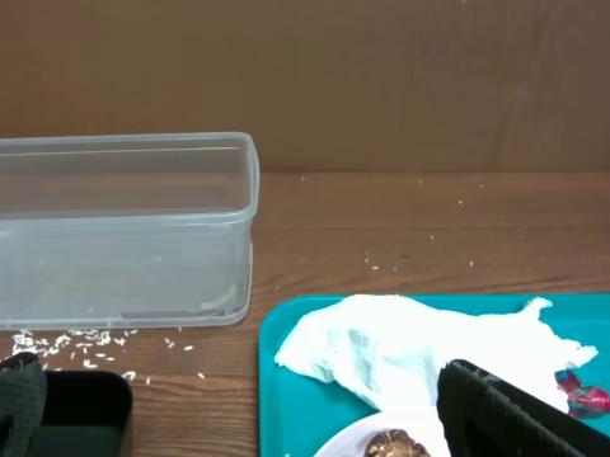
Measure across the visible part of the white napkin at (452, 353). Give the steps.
Physical size ≈ 20.6 cm
Endpoints: (278, 352), (595, 354)
Apparent size = √((595 - 278)² + (354 - 352)²) = 317 px
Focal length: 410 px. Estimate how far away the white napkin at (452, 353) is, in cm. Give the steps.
Distance = focal length · physical size / apparent size = 410 · 20.6 / 317 = 26.6 cm
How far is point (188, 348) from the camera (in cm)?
31.9
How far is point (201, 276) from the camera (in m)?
0.32
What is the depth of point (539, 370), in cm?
24.4
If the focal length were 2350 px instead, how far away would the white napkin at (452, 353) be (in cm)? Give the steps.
Distance = focal length · physical size / apparent size = 2350 · 20.6 / 317 = 152.7 cm
